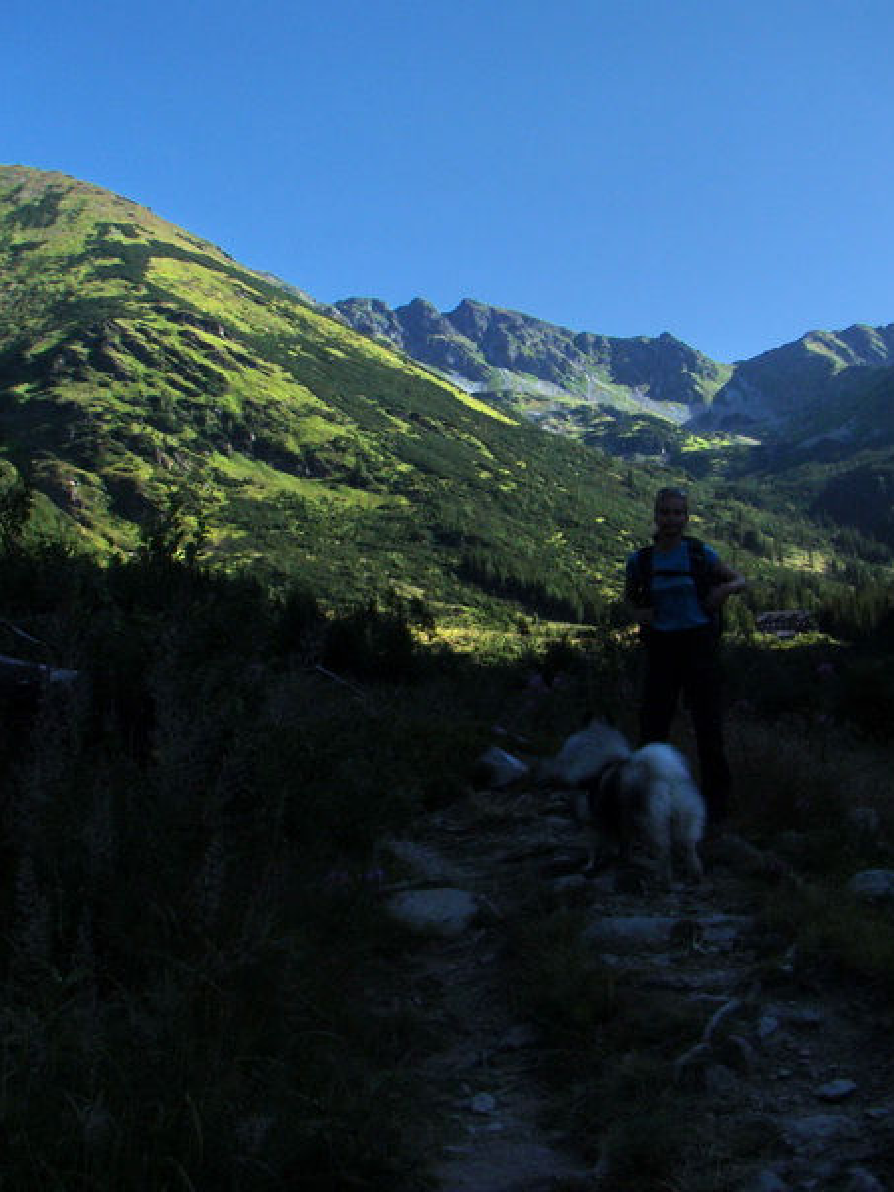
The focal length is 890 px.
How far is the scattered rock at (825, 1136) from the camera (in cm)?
301.5
